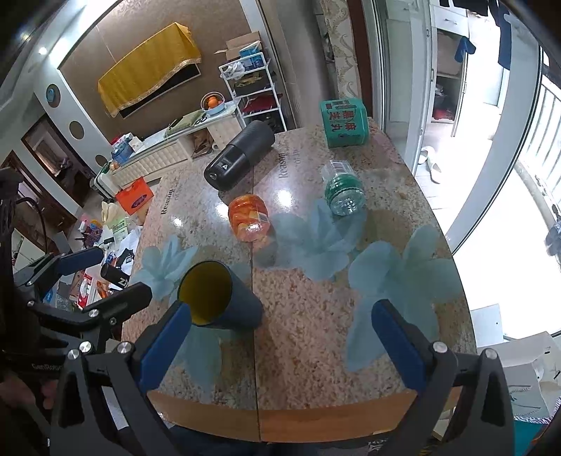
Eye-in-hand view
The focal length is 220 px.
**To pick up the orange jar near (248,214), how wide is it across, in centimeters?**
Approx. 6.2 cm.

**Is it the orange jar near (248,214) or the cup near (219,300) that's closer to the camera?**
The cup.

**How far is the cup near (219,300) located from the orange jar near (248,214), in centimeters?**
Approx. 13.6 cm.

